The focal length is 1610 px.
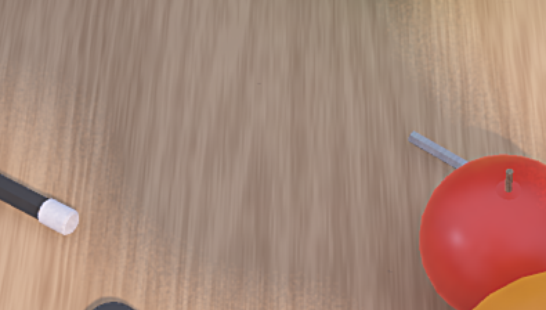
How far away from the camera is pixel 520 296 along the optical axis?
0.522 m

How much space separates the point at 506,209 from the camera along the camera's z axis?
1.848 feet

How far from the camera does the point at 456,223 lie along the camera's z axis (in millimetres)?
568

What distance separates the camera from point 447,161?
65.0 centimetres
